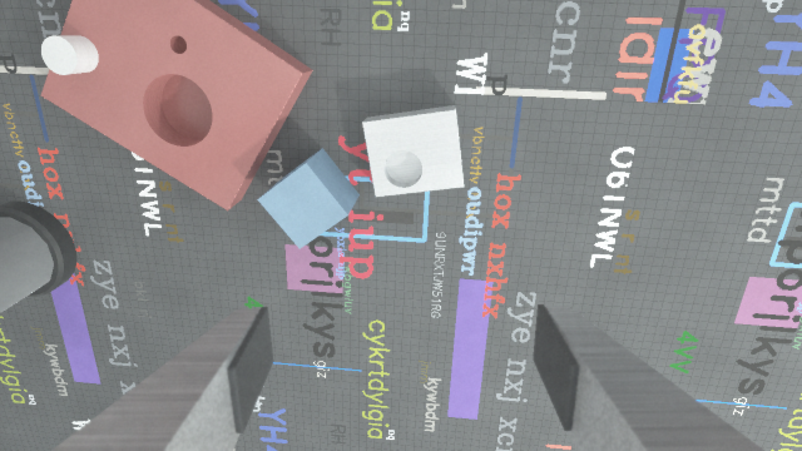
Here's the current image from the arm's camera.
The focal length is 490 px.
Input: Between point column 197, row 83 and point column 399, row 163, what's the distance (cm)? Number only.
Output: 16.1
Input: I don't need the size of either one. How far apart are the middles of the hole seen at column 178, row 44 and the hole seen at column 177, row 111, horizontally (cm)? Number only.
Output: 4.8
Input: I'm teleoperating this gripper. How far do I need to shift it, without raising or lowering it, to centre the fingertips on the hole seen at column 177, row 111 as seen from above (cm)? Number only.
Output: 19.5
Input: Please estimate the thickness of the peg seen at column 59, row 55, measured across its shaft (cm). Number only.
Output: 2.6
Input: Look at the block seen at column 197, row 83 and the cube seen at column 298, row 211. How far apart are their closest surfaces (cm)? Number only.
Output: 1.9
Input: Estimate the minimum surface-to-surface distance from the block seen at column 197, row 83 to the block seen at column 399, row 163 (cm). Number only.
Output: 5.4
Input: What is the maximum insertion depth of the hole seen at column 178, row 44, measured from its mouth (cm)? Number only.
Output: 1.2
